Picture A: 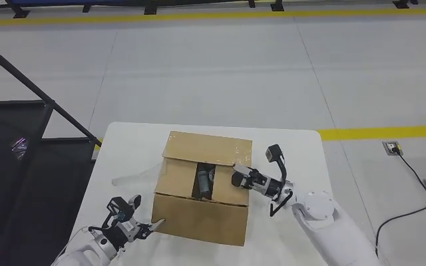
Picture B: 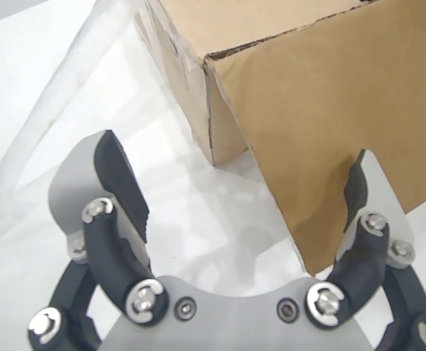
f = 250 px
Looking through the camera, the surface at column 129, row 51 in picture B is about 0.312 meters away.
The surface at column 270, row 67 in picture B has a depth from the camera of 0.108 meters.
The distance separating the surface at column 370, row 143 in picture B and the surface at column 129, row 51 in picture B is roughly 0.309 meters.
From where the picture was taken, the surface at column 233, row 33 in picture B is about 0.116 meters away.
